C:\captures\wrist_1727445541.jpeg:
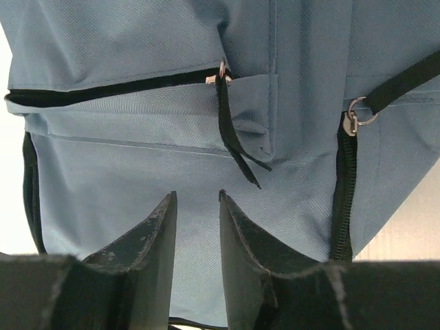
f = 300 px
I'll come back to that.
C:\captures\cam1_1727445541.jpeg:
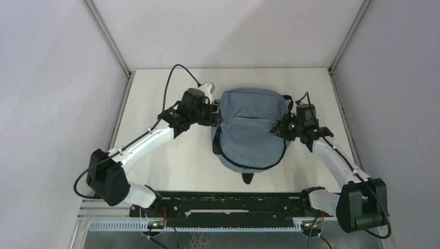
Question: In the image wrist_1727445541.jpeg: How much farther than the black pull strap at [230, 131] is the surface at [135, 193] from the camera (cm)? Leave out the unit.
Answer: 6.0

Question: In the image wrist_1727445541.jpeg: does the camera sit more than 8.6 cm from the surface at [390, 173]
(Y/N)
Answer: Y

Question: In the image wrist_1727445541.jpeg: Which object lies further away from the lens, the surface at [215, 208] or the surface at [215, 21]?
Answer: surface at [215, 208]

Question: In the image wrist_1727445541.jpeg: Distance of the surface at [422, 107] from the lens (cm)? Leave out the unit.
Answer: 15.6

